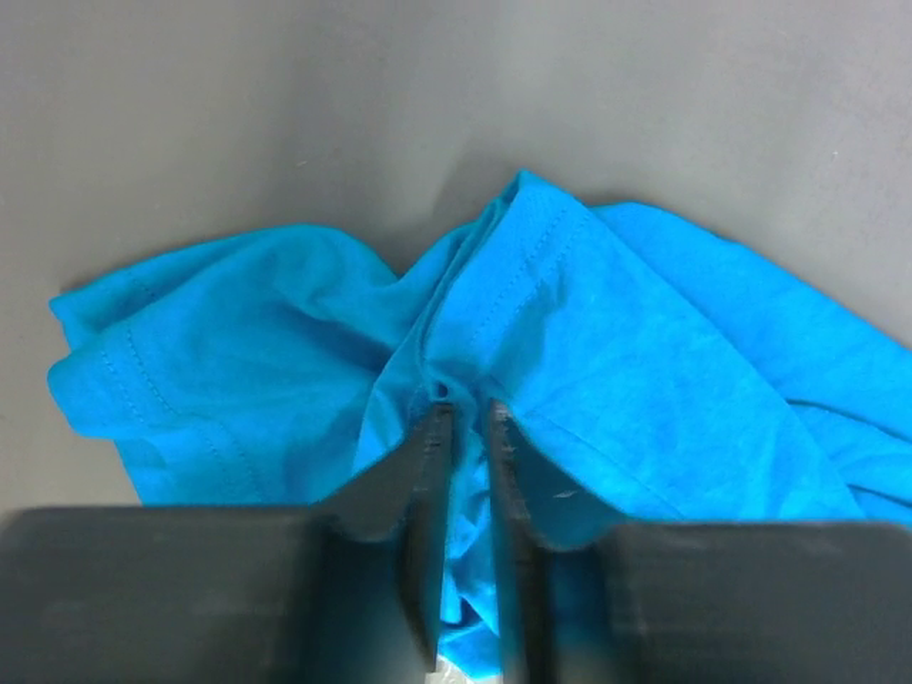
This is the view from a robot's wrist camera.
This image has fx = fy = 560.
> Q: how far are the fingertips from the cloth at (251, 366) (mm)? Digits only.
57
